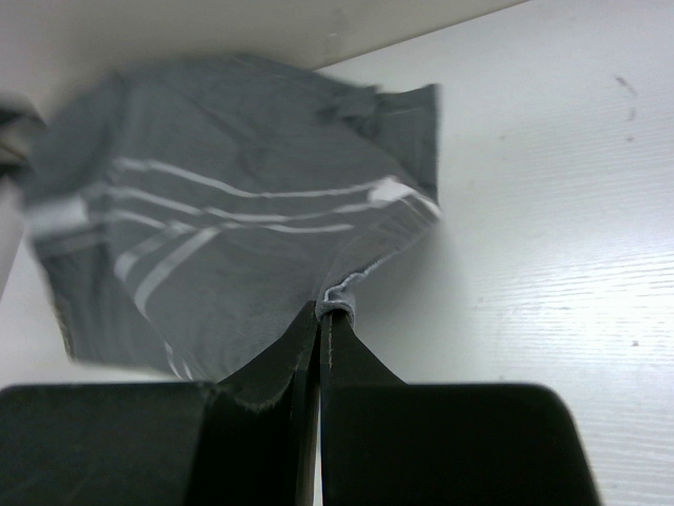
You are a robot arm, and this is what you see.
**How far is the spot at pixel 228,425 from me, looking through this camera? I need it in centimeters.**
3.8 centimeters

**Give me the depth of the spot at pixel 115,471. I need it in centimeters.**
2.9 centimeters

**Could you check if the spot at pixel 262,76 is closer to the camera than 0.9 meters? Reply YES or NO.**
YES

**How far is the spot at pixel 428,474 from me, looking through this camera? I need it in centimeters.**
2.9 centimeters

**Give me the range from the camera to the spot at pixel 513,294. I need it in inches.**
11.7 inches

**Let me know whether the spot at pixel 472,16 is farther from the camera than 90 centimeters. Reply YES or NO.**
NO

